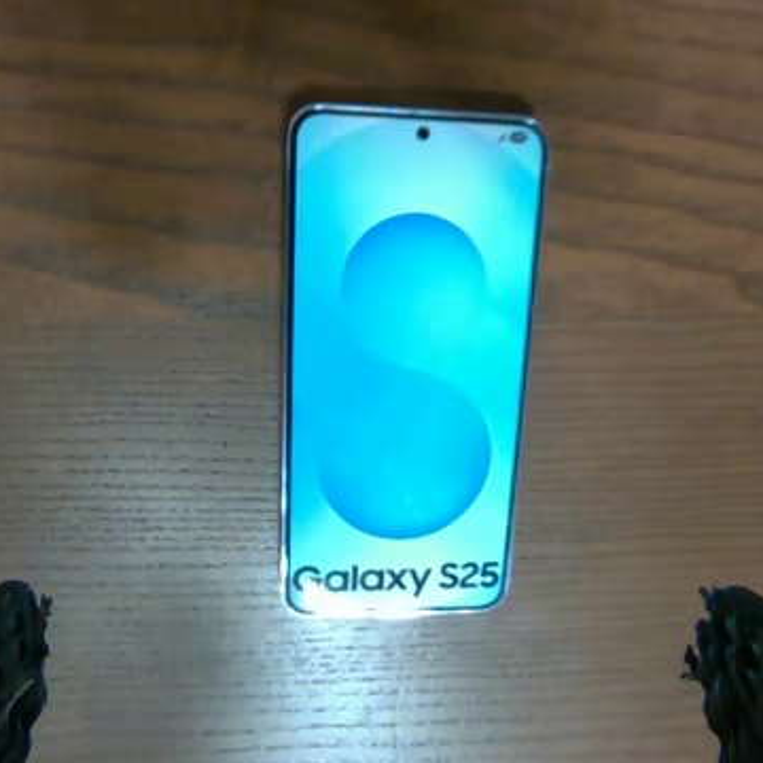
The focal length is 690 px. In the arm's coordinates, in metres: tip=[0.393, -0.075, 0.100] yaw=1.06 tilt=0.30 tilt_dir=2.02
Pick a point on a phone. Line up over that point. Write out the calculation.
Phone: pixel (416, 181)
Going straight down, the gripper lands at: (301, 428)
Error right in the picture: about 0.030 m
Error up in the picture: about 0.067 m
Picture right, in the arm's axes = (cos(yaw), sin(yaw)) = (cos(1.06), sin(1.06)) = (0.489, 0.872)
Picture up, in the arm's axes = (-sin(yaw), cos(yaw)) = (-0.872, 0.489)
Move = error right * picture right + error up * picture up = 0.030 * (0.489, 0.872) + 0.067 * (-0.872, 0.489) = (-0.044, 0.059) m
Goal = tip + move = (0.393, -0.075) + (-0.044, 0.059) = (0.349, -0.016) m
Distance to move = sqrt((-0.044)^2 + 0.059^2) = 0.074 m
Already lined up (within 0.02 m)? 0.074 >= 0.02, so no
